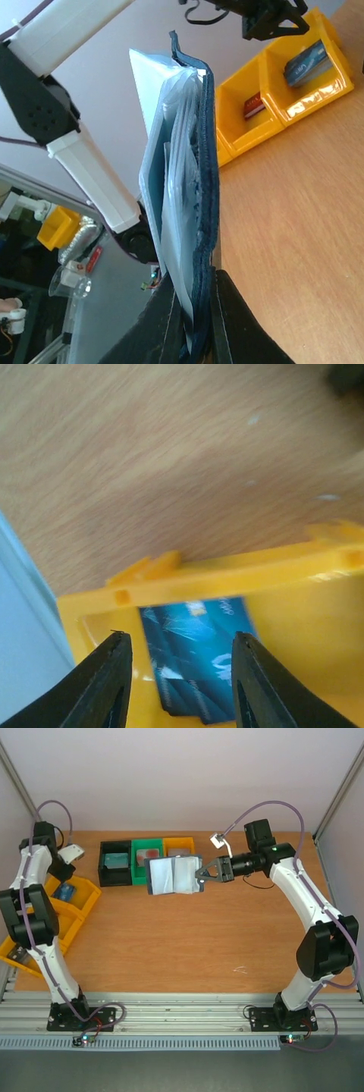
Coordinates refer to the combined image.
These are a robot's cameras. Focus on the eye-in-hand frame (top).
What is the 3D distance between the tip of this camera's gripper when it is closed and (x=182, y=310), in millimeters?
17

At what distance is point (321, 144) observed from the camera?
0.458 meters

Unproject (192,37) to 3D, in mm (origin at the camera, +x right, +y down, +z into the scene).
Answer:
(23, -318, 651)

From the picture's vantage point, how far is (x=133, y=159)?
0.835m

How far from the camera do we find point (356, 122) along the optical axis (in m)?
0.424

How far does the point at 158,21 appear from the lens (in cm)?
62.1

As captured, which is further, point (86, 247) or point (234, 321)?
point (86, 247)

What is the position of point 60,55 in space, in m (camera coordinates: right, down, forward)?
(-0.158, -0.165, 0.390)

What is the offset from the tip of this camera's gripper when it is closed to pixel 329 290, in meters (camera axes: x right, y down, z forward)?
(0.173, 0.097, 0.255)

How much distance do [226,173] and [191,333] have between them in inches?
21.92

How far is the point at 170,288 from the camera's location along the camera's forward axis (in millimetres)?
76

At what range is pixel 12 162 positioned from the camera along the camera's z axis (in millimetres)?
797

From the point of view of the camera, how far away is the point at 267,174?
52.5 cm

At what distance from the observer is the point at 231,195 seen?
578 mm

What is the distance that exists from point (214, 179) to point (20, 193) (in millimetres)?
1013

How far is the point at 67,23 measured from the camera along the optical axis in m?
0.373

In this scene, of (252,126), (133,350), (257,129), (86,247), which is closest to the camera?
(133,350)

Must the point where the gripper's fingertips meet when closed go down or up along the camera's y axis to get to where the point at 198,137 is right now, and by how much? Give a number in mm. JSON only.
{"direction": "up", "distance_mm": 45}

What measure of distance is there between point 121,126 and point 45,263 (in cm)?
424.8

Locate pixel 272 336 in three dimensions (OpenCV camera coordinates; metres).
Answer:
(0.118, 0.201, 0.382)

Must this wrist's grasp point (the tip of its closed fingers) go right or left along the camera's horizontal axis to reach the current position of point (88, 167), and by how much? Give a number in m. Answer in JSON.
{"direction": "left", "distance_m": 0.150}

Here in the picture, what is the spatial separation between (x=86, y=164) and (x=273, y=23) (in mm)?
355

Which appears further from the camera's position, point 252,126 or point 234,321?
point 252,126

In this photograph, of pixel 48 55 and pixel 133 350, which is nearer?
pixel 133 350

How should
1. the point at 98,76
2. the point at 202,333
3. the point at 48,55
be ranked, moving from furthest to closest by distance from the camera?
the point at 98,76
the point at 48,55
the point at 202,333

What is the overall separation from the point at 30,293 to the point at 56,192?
11.541ft

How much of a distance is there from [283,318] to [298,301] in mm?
30
